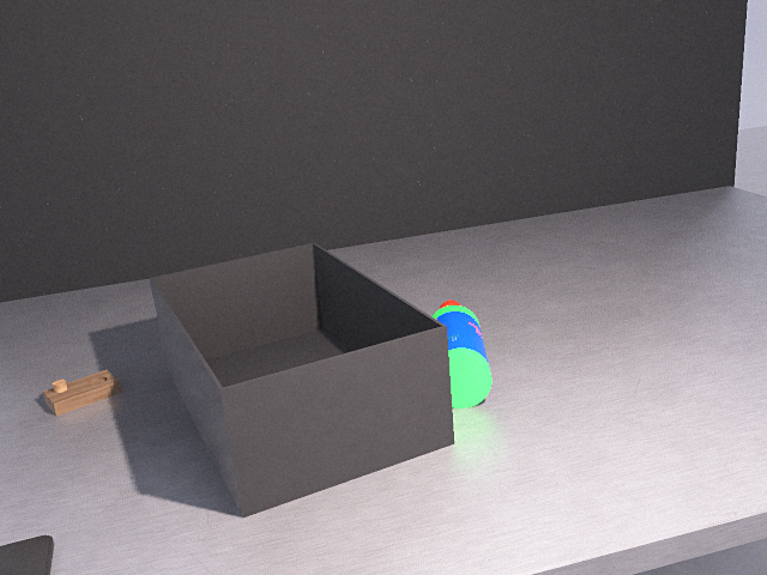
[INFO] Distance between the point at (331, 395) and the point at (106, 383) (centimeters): 37
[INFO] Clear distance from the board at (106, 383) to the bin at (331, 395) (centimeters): 6
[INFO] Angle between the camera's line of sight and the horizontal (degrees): 20
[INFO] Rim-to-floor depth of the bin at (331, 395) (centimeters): 12
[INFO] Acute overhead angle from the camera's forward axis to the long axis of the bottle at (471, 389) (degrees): 3
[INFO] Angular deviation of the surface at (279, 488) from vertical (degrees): 0
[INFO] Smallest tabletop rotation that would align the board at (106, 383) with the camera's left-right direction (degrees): 39
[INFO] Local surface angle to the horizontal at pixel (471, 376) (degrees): 90
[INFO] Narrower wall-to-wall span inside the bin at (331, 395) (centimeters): 21
